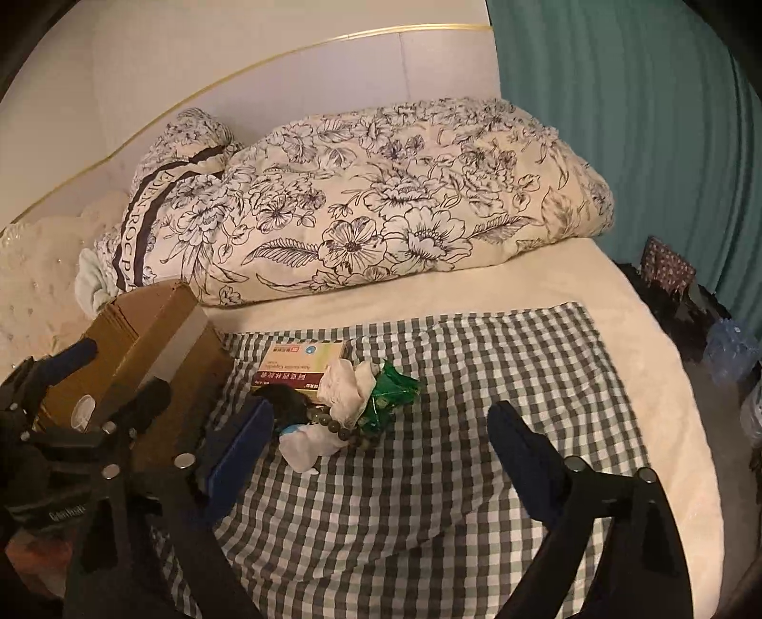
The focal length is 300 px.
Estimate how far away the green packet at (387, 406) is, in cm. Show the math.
Actual span ≈ 6.6 cm
Endpoints: (375, 435), (402, 374)
Span in pixels = √((402 − 375)² + (435 − 374)²) = 67 px
Depth = focal length × actual span ÷ span in pixels = 300 × 6.6 ÷ 67 = 29.6 cm
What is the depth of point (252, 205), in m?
0.453
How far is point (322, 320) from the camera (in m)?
0.434
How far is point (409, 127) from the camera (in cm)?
54.5
